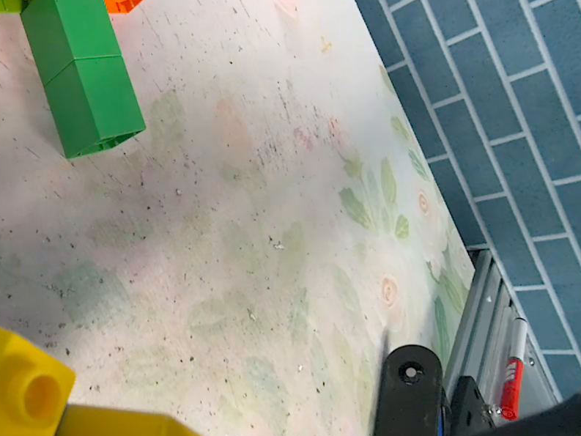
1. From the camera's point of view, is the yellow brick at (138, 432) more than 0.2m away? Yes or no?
No
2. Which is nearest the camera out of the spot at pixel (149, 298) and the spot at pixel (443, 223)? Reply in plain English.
I'd say the spot at pixel (149, 298).
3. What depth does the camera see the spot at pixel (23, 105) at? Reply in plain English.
The depth is 0.220m.
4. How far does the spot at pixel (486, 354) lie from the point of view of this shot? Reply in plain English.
It's about 0.639m away.
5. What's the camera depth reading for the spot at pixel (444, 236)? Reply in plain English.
Looks like 0.653m.
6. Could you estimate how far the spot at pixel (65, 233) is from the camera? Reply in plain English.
The camera is 0.228m from the spot at pixel (65, 233).
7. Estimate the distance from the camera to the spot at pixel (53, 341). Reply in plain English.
0.214m, roughly.
